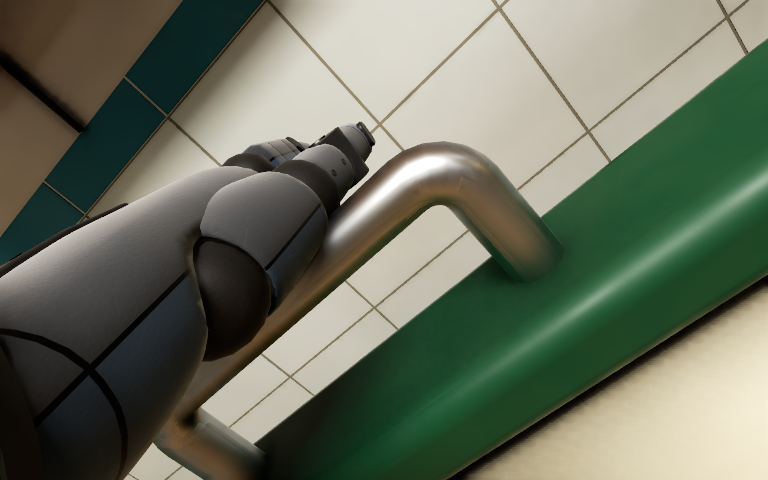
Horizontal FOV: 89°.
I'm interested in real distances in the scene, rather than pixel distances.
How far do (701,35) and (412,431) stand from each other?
1.541 ft

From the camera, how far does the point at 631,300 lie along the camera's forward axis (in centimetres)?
8.4

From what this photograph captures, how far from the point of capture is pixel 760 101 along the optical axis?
0.09 m

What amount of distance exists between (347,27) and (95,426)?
0.39m

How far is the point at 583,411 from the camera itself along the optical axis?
0.367 ft

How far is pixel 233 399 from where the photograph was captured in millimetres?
527

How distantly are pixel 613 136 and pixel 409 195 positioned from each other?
40.2cm

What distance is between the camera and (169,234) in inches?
2.57

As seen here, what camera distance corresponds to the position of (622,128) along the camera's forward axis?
15.90 inches

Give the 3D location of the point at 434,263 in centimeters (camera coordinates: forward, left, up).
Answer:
(45.7, -5.9, -2.7)

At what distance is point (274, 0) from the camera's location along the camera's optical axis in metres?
0.36

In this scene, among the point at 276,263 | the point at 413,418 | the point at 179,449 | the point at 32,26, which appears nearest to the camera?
the point at 276,263

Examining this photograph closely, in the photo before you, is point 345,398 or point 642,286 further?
point 345,398

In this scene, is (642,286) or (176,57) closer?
(642,286)

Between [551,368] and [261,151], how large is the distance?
9.9 cm

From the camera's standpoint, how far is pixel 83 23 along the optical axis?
36.9 centimetres

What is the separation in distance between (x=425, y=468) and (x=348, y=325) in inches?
15.46

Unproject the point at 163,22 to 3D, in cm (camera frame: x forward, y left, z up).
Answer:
(36.9, 20.7, 20.4)

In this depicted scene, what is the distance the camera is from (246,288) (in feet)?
0.23

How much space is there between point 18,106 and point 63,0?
0.12 m

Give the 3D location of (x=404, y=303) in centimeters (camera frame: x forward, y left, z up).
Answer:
(47.6, -2.5, -7.7)

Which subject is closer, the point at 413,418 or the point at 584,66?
the point at 413,418

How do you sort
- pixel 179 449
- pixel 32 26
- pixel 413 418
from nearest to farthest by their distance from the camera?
pixel 413 418
pixel 179 449
pixel 32 26
